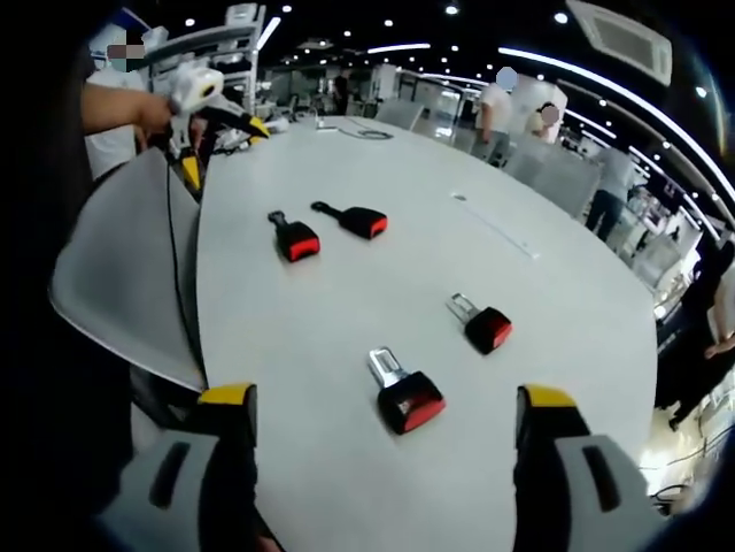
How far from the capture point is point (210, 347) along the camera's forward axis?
0.22m

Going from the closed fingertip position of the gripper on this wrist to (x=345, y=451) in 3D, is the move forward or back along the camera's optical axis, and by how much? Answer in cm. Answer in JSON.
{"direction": "forward", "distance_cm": 4.9}

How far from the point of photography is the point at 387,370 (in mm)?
236

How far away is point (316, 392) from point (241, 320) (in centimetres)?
12.5

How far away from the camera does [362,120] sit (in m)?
1.52

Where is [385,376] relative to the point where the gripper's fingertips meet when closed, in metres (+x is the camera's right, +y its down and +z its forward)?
(0.006, 0.032, 0.105)

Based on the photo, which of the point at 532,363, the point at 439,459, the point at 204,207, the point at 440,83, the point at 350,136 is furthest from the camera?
the point at 440,83

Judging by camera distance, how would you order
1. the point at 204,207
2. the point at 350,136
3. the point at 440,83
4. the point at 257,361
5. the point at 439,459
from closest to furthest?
the point at 439,459 → the point at 257,361 → the point at 204,207 → the point at 350,136 → the point at 440,83

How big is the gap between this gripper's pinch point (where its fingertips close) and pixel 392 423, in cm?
9.5

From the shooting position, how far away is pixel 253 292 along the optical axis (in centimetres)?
28.4

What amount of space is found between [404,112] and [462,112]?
157.29 inches

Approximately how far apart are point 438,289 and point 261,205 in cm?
37.9

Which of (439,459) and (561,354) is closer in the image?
(439,459)

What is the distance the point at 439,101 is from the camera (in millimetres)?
4372

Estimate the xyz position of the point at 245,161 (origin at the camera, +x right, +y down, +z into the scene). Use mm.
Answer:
(-426, -396, 648)

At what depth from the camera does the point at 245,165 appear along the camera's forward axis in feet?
2.04

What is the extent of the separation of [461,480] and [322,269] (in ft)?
1.00

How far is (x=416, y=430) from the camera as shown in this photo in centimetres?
19.5

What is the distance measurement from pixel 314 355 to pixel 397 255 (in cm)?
20.5

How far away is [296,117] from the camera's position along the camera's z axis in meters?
1.45

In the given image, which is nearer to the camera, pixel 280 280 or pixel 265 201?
pixel 280 280

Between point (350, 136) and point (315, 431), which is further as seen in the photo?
point (350, 136)

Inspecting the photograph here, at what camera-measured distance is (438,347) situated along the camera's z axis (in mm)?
265

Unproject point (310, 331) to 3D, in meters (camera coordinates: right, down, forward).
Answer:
(-0.071, 0.055, 0.259)

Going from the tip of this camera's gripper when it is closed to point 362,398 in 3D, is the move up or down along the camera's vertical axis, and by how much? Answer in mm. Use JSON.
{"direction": "down", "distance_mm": 49}

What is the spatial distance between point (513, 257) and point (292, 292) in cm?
41.1

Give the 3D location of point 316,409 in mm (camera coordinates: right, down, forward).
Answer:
(-54, 118, 199)
